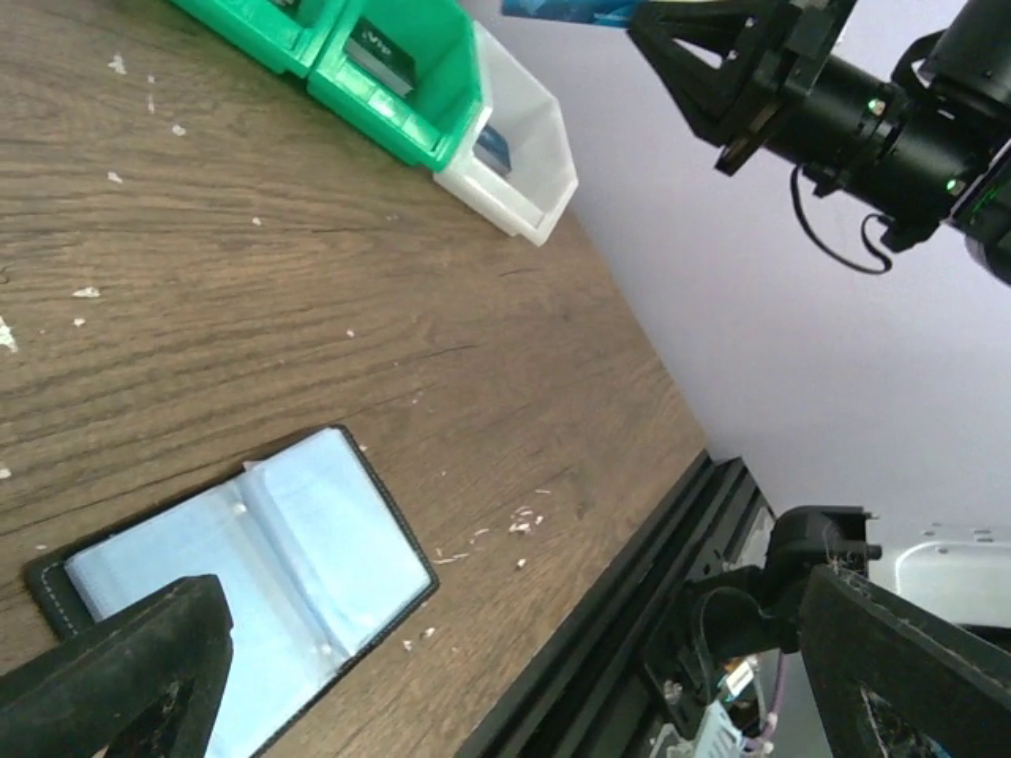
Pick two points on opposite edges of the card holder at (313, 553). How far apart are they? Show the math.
Real size: about 9.9 cm
Edges: (182, 497), (308, 706)
Size in the image = sqrt((308 - 182)^2 + (706 - 497)^2) = 244 px
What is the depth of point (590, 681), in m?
0.392
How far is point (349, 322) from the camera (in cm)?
38.5
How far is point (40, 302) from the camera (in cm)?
25.6
